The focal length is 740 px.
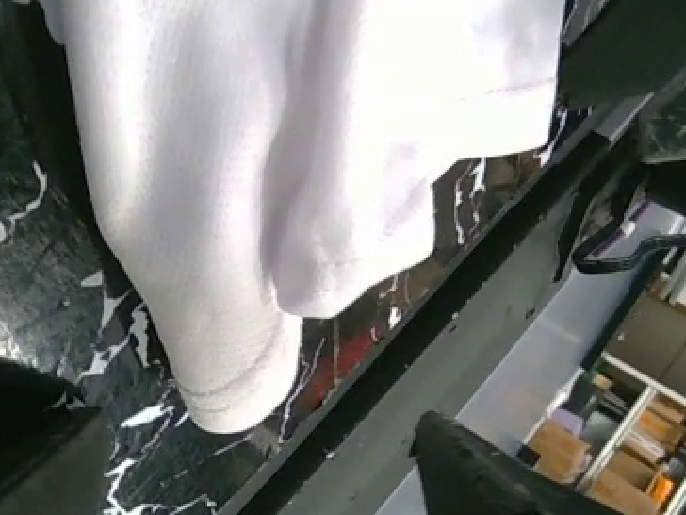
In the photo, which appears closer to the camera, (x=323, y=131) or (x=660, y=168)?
(x=323, y=131)

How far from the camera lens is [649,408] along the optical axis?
407.0 cm

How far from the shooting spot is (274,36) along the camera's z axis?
11.2 cm

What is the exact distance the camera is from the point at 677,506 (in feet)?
12.044

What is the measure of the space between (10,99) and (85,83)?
10 mm

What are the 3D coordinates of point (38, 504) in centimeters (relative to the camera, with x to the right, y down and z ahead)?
(-3.8, 3.1, 8.7)

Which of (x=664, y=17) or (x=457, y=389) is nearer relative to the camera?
(x=664, y=17)

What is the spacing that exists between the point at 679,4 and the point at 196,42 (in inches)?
7.88

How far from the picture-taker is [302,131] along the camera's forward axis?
0.122 m

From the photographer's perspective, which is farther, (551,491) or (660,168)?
(660,168)

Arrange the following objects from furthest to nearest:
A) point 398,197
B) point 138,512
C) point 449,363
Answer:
point 449,363
point 138,512
point 398,197

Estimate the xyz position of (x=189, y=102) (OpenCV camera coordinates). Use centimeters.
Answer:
(-2.3, -2.3, 10.9)

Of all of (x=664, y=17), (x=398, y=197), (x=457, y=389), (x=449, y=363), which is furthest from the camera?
(x=457, y=389)

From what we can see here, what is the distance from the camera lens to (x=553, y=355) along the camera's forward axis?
2.091ft

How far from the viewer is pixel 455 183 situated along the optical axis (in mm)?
250

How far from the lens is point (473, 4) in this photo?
17.6 centimetres

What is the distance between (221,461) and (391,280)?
8.2 centimetres

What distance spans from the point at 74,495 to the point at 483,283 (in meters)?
0.266

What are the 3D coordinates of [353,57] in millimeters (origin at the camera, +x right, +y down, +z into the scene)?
(1, -31, 117)

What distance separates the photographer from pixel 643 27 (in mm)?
256

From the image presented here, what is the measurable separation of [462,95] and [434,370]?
179 mm

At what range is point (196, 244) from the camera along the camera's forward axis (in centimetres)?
12.1

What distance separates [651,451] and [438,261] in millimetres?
4037
